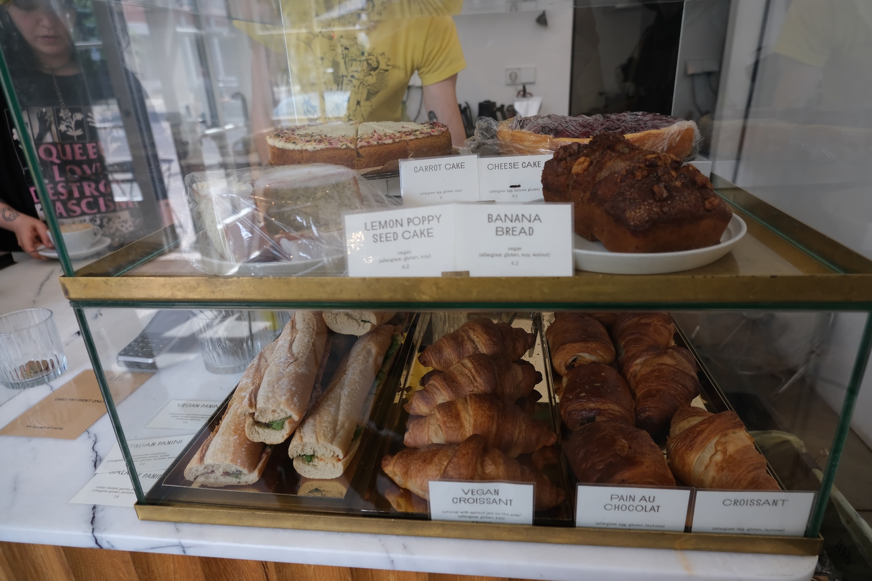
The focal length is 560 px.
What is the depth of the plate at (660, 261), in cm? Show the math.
Opposite edges: (573, 255), (746, 233)
Physical size ≈ 15.4 cm
Apparent size = sqrt((746 - 573)^2 + (255 - 233)^2) = 174 px
Distance from the camera = focal length * physical size / apparent size = 560 * 15.4 / 174 = 49.6 cm
